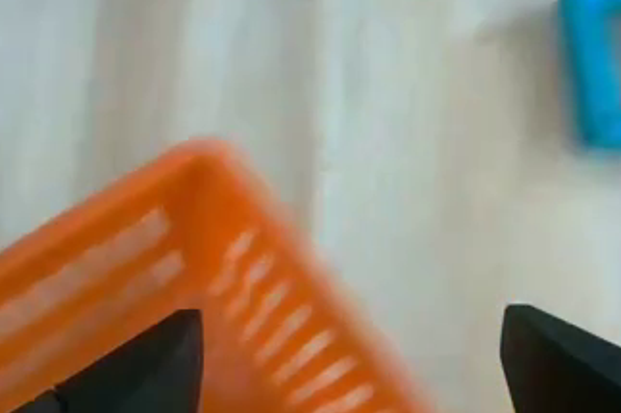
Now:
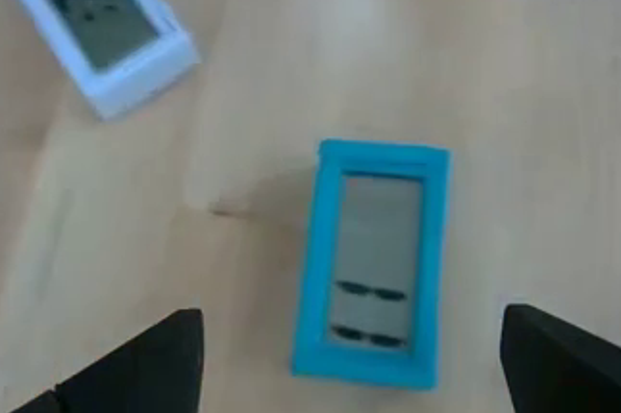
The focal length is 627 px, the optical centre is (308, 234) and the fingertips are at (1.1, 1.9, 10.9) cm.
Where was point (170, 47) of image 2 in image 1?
out of view
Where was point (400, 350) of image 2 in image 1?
out of view
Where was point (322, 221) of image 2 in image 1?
[588, 35]
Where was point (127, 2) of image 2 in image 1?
out of view
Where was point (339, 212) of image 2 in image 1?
[603, 27]
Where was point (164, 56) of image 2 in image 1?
out of view
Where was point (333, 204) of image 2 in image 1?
[598, 21]
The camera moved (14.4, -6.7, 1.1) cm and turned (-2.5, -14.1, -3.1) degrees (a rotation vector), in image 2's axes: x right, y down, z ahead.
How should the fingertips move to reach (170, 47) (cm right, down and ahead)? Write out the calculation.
In image 1: out of view, so can't triangulate
Depth: about 18.1 cm
Right of the camera = (x - centre x) * depth / focal length = (170 - 308) * 18.1 / 627 = -4.0 cm
Down from the camera = (y - centre y) * depth / focal length = (47 - 234) * 18.1 / 627 = -5.4 cm
From the fingertips = (right, down, depth) - fingertips = (-4.0, -5.4, 18.1) - (1.1, 1.9, 10.9) = (-5.1, -7.3, 7.2) cm
Between the fingers? no
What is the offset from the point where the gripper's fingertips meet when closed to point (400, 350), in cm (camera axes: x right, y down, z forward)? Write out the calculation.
In image 1: out of view, so can't triangulate
Depth: about 15.7 cm
Right of the camera = (x - centre x) * depth / focal length = (400 - 308) * 15.7 / 627 = 2.3 cm
Down from the camera = (y - centre y) * depth / focal length = (350 - 234) * 15.7 / 627 = 2.9 cm
From the fingertips = (right, down, depth) - fingertips = (2.3, 2.9, 15.7) - (1.1, 1.9, 10.9) = (1.2, 1.0, 4.8) cm
Between the fingers? no
